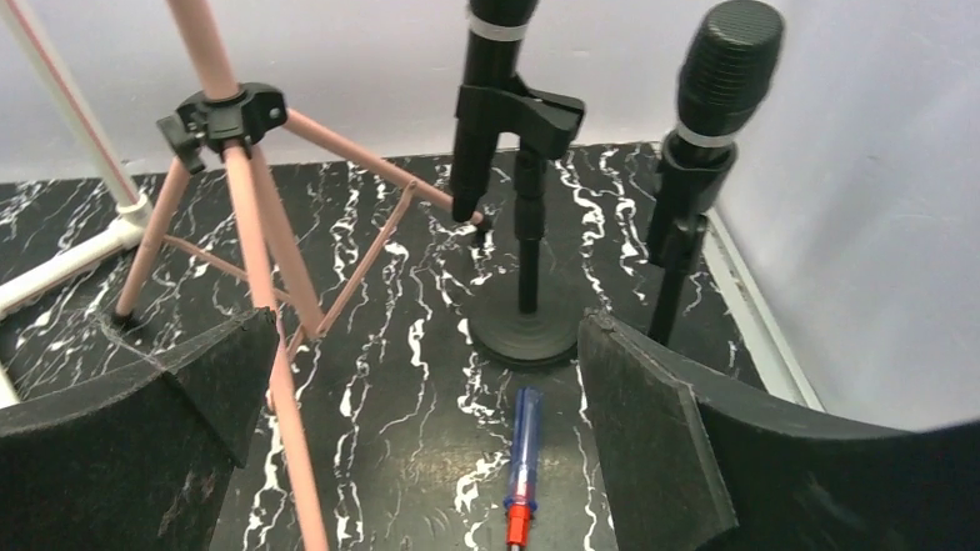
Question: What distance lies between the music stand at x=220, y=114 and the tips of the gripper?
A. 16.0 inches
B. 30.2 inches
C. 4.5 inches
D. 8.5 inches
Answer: D.

